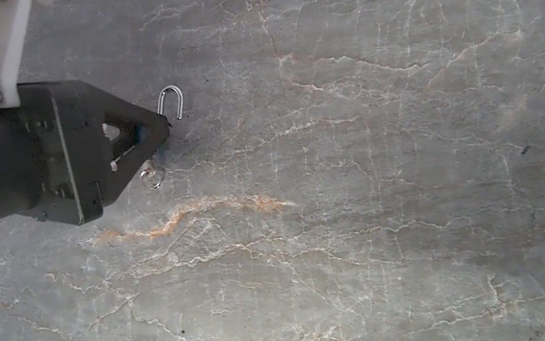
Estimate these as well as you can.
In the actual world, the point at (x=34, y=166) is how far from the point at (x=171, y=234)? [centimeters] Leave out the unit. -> 10.9
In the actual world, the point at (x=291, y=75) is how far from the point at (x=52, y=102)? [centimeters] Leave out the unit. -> 15.4
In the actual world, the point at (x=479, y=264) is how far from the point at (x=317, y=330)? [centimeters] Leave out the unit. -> 10.4
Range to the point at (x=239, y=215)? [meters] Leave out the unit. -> 0.270
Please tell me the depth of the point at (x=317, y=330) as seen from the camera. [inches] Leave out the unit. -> 9.0
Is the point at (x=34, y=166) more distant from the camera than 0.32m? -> No.
